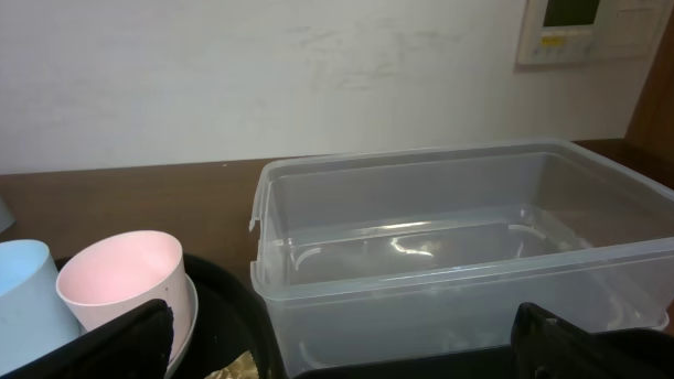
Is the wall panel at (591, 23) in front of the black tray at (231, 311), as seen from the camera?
No.
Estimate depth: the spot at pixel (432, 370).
Approximately 0.232 m.
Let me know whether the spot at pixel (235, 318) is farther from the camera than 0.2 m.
Yes.
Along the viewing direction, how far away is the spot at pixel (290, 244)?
Approximately 0.388 m.
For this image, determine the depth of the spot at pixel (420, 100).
Approximately 0.604 m.
